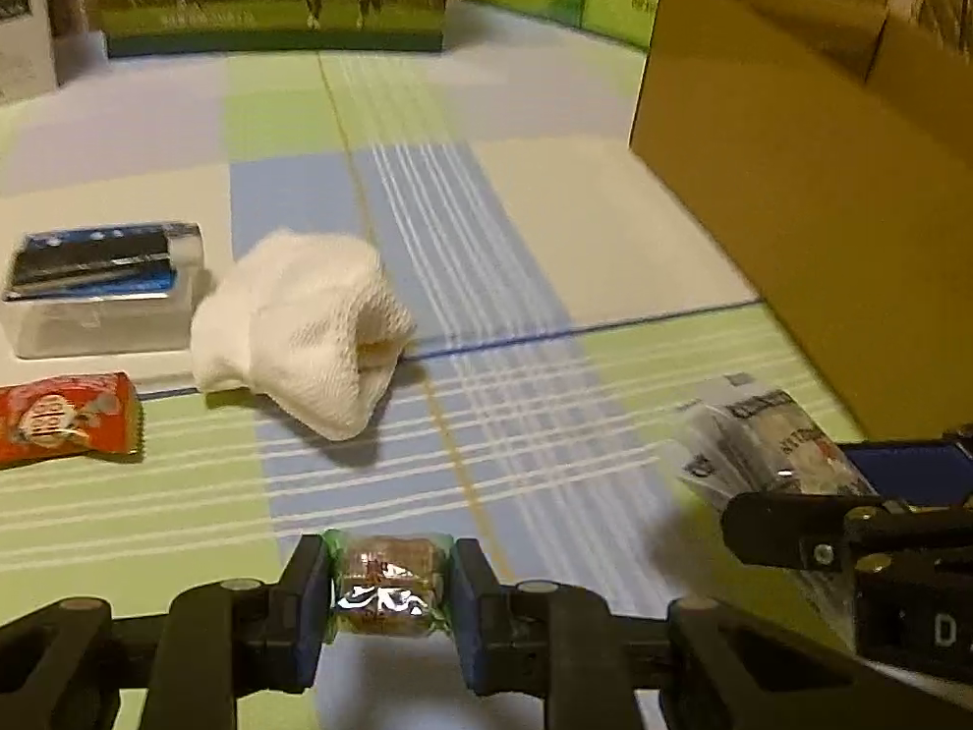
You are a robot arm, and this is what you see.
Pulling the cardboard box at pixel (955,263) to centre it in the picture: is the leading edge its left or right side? left
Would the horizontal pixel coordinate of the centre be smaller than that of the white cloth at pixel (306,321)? no
